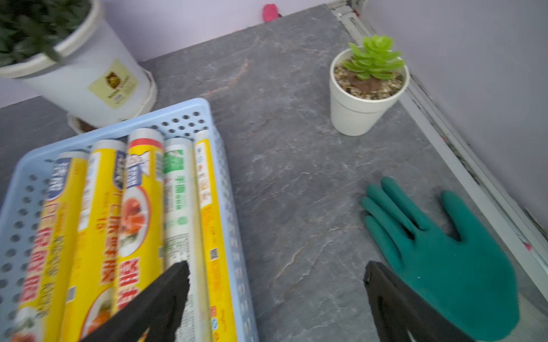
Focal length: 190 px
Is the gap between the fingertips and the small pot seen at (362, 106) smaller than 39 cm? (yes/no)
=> yes
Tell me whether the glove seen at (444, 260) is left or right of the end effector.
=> right
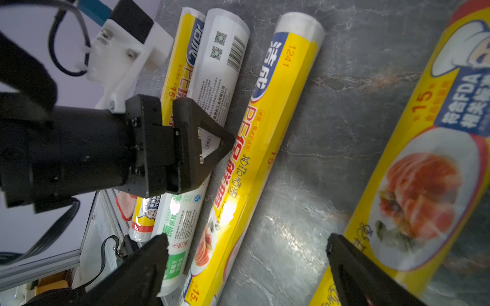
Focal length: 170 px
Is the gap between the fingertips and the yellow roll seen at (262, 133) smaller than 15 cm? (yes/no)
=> yes
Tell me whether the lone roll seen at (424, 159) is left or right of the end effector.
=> right
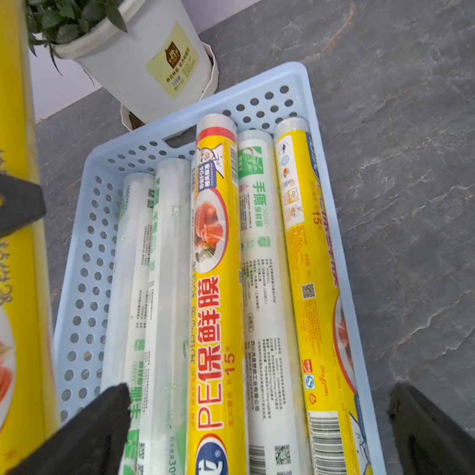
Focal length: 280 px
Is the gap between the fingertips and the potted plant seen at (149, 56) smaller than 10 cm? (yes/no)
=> no
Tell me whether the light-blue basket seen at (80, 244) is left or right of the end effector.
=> left
